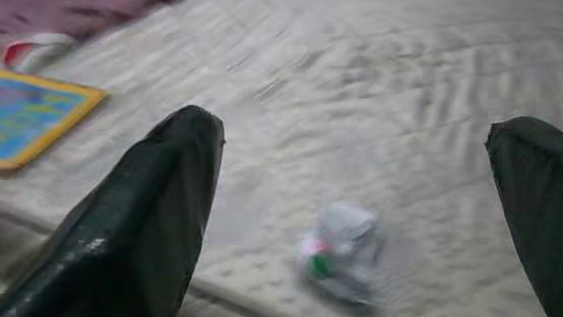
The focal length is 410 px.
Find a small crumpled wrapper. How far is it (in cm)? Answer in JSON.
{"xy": [339, 252], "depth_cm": 34.9}
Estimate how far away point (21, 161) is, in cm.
42.1
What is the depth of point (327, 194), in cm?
41.2
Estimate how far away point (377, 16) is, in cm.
84.0
